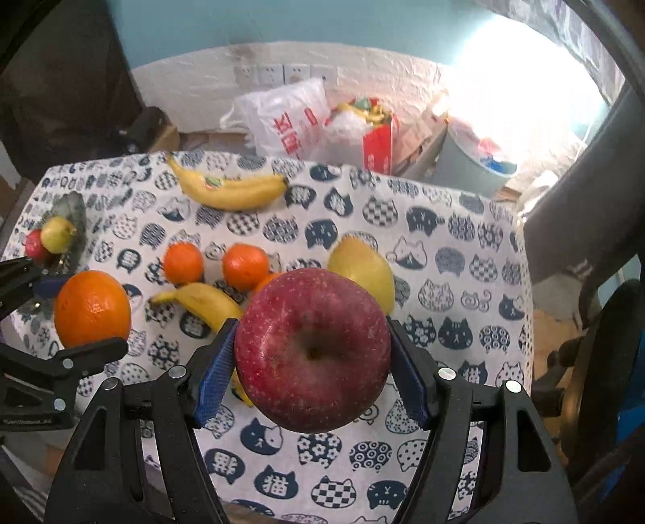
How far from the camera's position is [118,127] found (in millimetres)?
671

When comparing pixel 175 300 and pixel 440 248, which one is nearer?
pixel 175 300

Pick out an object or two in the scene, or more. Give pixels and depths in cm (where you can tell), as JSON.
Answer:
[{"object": "dark chair", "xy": [585, 226]}, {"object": "orange", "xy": [92, 308]}, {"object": "red apple", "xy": [313, 349], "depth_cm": 8.8}]

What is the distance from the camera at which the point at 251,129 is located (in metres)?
0.66

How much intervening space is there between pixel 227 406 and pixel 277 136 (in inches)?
26.47

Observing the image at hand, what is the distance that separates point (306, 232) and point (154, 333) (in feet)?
0.70

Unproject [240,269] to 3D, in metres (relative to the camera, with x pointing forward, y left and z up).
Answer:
(0.232, 0.069, -0.008)

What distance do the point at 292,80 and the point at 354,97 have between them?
0.20 m

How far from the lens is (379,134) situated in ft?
1.82

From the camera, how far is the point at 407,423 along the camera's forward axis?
0.636ft

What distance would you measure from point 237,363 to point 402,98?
2.675ft

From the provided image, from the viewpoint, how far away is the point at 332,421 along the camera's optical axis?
8.0 cm

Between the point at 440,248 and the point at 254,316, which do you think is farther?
the point at 440,248

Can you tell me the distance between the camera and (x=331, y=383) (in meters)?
0.08

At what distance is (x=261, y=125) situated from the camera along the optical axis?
2.060 feet

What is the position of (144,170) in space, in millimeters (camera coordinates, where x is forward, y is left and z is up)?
(314, 269, 145)

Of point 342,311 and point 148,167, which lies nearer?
point 342,311

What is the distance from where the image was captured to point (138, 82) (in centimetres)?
64.2
